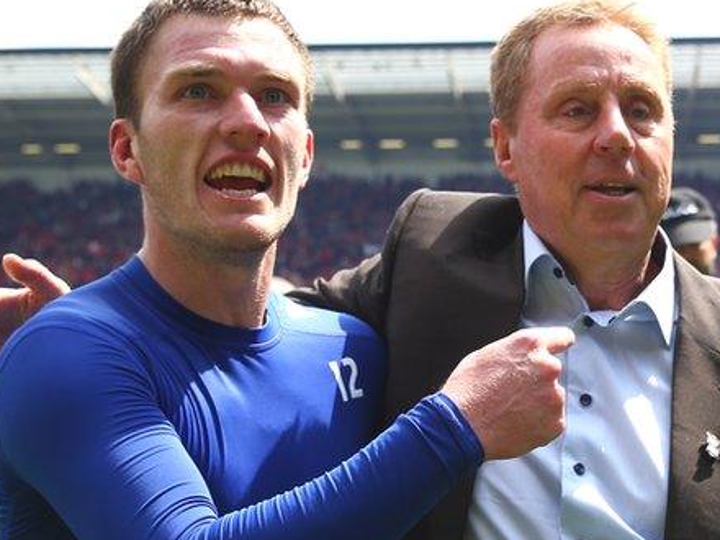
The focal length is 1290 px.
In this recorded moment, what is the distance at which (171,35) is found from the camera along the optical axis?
2.32 metres

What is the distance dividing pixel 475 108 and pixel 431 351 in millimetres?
30646

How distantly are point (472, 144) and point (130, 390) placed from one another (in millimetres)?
35079

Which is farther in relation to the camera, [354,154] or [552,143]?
[354,154]

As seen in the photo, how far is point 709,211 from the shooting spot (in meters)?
5.85

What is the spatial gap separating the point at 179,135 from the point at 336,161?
1455 inches

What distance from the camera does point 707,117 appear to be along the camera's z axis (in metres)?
33.4

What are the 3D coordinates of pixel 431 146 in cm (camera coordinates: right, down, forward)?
(207, -360, 3757)

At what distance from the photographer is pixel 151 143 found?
7.61 feet

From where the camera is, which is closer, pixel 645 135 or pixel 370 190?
pixel 645 135

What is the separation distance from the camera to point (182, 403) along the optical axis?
7.12 ft

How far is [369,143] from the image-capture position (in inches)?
1463

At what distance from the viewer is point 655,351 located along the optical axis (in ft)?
8.49

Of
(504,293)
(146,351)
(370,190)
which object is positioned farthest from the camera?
(370,190)

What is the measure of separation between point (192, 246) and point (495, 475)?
72 centimetres

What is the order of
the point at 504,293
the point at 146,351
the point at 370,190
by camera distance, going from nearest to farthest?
the point at 146,351 < the point at 504,293 < the point at 370,190

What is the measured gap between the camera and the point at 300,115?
2.40 metres

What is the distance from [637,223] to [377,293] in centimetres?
61

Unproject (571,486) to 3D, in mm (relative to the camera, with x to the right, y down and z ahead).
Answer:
(399, 409, 2423)

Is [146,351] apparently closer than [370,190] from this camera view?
Yes

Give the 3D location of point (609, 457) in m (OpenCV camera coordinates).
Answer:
(0.48, 0.36, 2.46)

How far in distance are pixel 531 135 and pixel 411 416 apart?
2.92 feet

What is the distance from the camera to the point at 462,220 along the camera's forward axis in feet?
9.24
